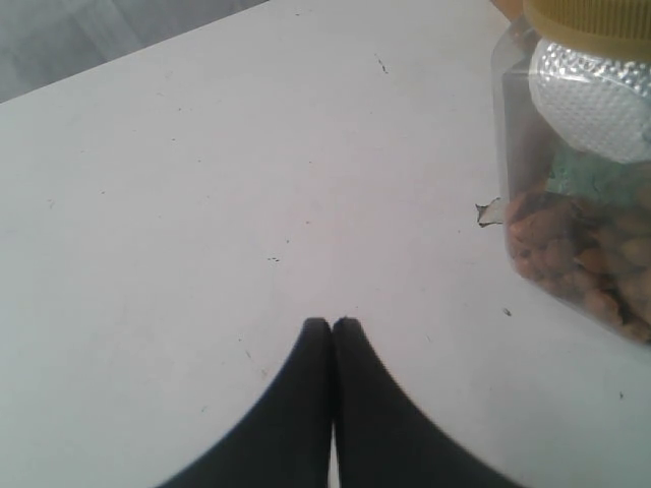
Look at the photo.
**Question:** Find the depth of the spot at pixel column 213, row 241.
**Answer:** ~35.9 centimetres

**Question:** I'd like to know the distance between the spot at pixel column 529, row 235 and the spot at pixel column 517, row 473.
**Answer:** ~10.1 centimetres

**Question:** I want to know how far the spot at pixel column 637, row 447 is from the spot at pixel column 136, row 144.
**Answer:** ~45.5 centimetres

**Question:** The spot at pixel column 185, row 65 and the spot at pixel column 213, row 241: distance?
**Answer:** ~31.1 centimetres

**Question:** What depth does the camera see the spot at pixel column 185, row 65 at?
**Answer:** ~58.6 centimetres

